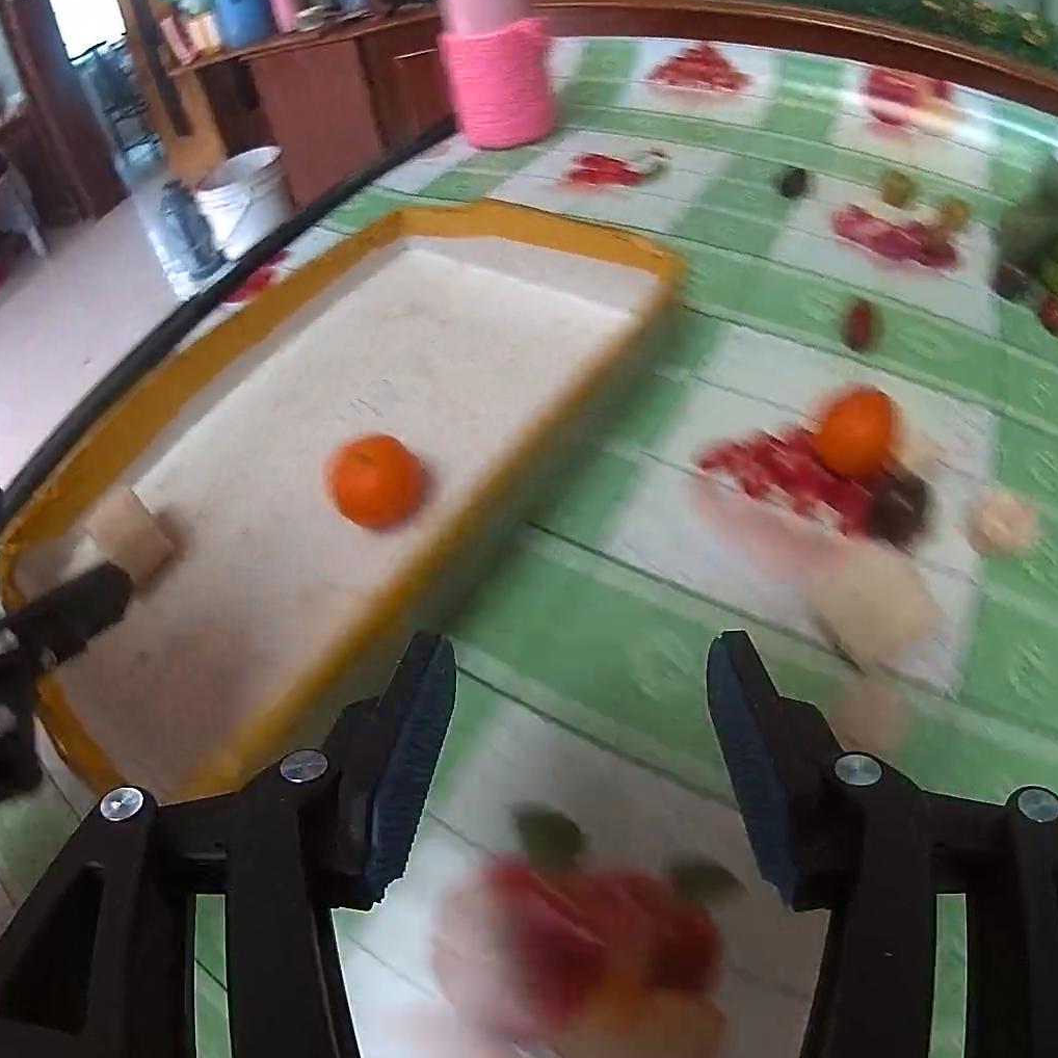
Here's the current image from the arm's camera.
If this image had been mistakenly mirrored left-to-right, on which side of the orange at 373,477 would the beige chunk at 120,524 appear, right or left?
right
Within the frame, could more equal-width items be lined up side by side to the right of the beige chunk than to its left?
yes
